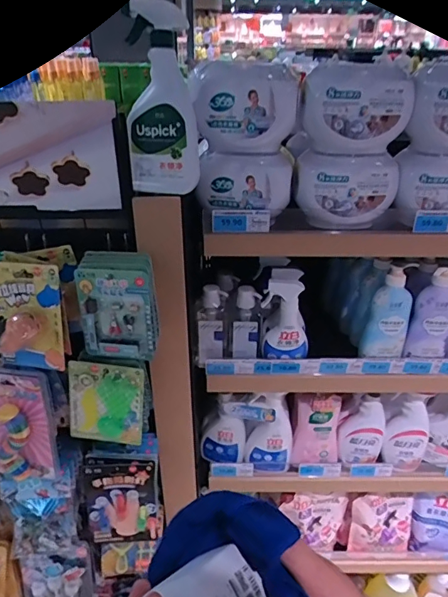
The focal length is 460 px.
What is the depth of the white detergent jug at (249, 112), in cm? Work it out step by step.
Endpoints: (189, 93), (298, 93)
Actual size ≈ 17.1 cm
Size in the image = 298 − 189 = 109 px
Distance from the camera = focal length × actual size / size in the image = 460 × 17.1 / 109 = 72.2 cm
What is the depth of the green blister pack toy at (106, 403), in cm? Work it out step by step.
Endpoints: (106, 363), (106, 441)
Actual size ≈ 13.2 cm
Size in the image = 441 − 363 = 78 px
Distance from the camera = focal length × actual size / size in the image = 460 × 13.2 / 78 = 77.8 cm
